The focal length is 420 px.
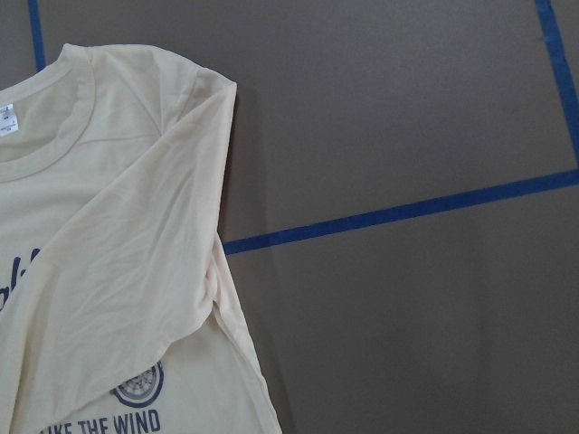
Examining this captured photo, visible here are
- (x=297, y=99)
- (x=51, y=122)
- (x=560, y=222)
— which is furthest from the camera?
(x=51, y=122)

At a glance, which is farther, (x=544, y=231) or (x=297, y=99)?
(x=297, y=99)

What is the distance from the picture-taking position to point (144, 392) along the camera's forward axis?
32.7 centimetres

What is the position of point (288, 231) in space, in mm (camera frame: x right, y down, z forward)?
(-2, 12, 312)

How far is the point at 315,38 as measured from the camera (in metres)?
0.316

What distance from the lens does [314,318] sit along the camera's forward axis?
304 mm

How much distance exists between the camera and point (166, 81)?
334 mm

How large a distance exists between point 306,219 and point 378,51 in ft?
0.438

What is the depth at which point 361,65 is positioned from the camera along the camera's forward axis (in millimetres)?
307

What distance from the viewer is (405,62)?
30.0 cm

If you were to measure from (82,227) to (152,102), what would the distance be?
0.385 ft

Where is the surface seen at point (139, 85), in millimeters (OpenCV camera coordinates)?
(-125, -108, 345)

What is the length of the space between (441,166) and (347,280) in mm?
103

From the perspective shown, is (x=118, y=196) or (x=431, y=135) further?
(x=118, y=196)

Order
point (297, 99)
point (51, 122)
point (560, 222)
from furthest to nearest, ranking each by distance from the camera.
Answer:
point (51, 122) > point (297, 99) > point (560, 222)

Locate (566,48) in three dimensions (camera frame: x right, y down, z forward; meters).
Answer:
(0.184, -0.111, 0.277)

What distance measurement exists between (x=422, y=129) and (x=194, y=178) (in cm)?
16.8

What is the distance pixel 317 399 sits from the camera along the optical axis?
0.300 m

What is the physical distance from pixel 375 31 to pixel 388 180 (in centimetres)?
11.1

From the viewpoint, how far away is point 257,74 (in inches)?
12.80

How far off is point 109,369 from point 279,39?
0.954ft

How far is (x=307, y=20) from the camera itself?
1.046 feet

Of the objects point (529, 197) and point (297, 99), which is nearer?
point (529, 197)
